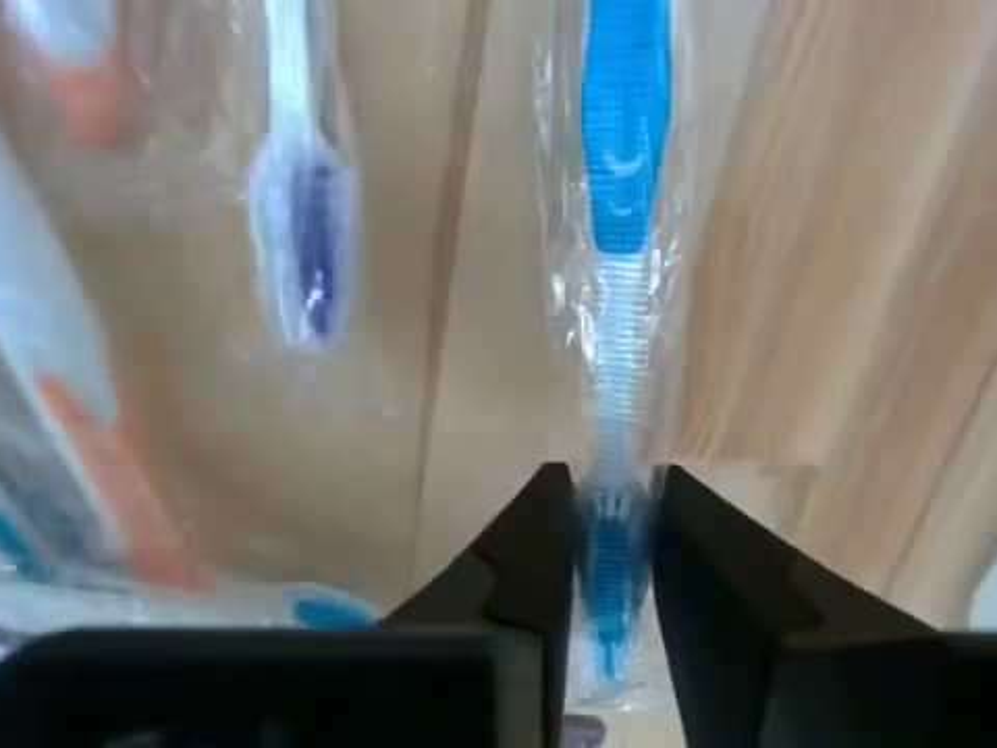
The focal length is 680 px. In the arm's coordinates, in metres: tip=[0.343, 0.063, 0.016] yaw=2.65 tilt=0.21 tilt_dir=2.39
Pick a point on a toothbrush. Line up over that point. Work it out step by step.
Toothbrush: at (302, 177)
Going straight down, the gripper lands at: (575, 418)
Gap right in the picture: about -0.044 m
Gap up in the picture: about 0.047 m
Picture right, in the arm's axes = (cos(yaw), sin(yaw)) = (cos(2.65), sin(2.65)) = (-0.882, 0.472)
Picture up, in the arm's axes = (-sin(yaw), cos(yaw)) = (-0.472, -0.882)
Move = gap right * picture right + gap up * picture up = -0.044 * (-0.882, 0.472) + 0.047 * (-0.472, -0.882) = (0.017, -0.062) m
Goal = tip + move = (0.343, 0.063) + (0.017, -0.062) = (0.360, 0.001) m
Length of the move = sqrt(0.017^2 + (-0.062)^2) = 0.064 m
Already lined up (within 0.02 m)? 0.064 >= 0.02, so no
